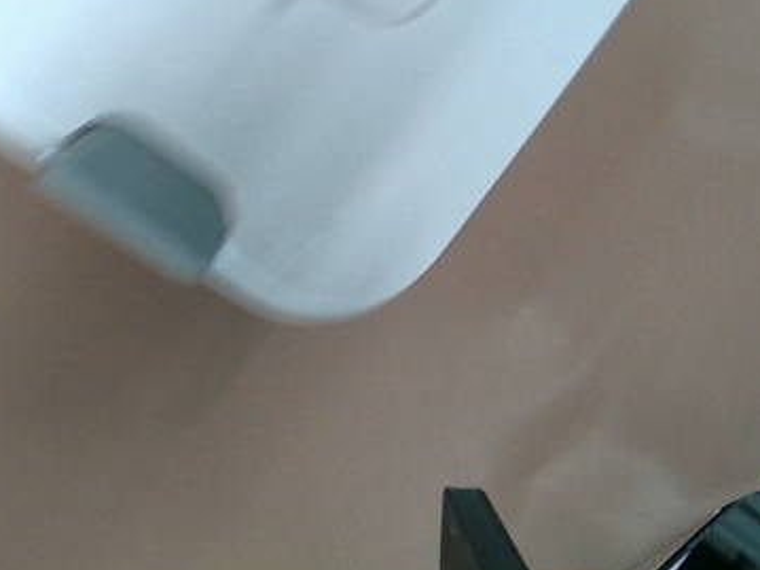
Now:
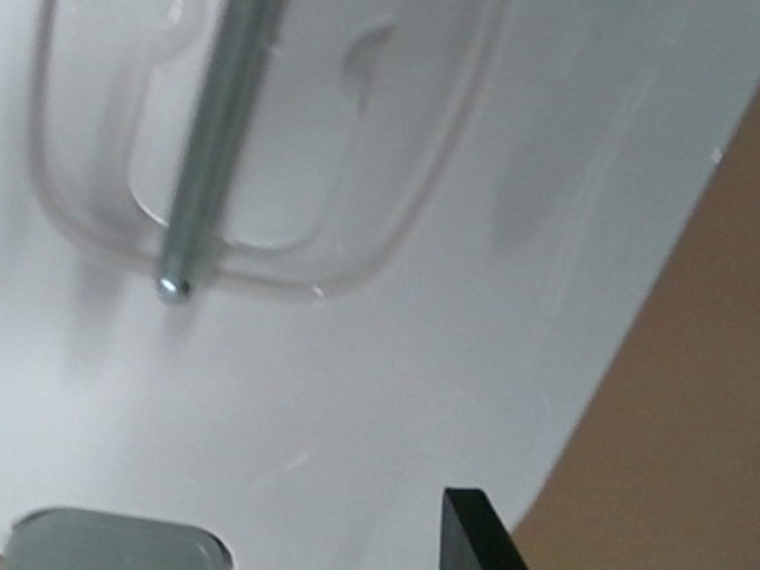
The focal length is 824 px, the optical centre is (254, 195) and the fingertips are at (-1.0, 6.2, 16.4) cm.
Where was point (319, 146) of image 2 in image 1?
out of view
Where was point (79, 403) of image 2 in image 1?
[193, 30]
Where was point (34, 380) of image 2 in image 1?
out of view
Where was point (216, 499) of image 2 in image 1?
[247, 160]
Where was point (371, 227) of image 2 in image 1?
out of view
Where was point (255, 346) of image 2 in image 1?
[320, 41]
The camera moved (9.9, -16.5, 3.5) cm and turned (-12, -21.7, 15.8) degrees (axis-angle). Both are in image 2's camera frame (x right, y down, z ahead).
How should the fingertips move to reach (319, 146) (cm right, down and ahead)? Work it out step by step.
Match in image 1: out of view, so can't triangulate
Depth ≈ 18.8 cm
Right of the camera = (x - centre x) · depth / focal length = (319 - 254) · 18.8 / 824 = 1.5 cm
Down from the camera = (y - centre y) · depth / focal length = (146 - 195) · 18.8 / 824 = -1.1 cm
Offset = (right, down, depth) - fingertips = (1.5, -1.1, 18.8) - (-1.0, 6.2, 16.4) = (2.5, -7.3, 2.4) cm
Is that point where the fingertips would close? no
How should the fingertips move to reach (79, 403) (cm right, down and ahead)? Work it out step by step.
Match in image 1: (193, 30)
Lens distortion: small
With the camera's turn undone = (193, 30) rotated by (12, 21.7, -15.8) degrees = (442, -189)
Shift in y = -189 - 403 = -592 px
Pixels from centre = -189 - 195 = -384 px
Depth = (focal length · move down - pixels from centre · move ahead) / shift = (824 · (-16.5) - (-384) · 3.5) / (-592) = (-13596 - (-1344)) / (-592) = -12252 / (-592) = 20.7 cm
Right of the camera = (x - centre x) · depth / focal length = (79 - 254) · 20.7 / 824 = -4.4 cm
Down from the camera = (y - centre y) · depth / focal length = (403 - 195) · 20.7 / 824 = 5.2 cm
Offset = (right, down, depth) - fingertips = (-4.4, 5.2, 20.7) - (-1.0, 6.2, 16.4) = (-3.4, -1.0, 4.3) cm
Is that point where the fingertips would close? no
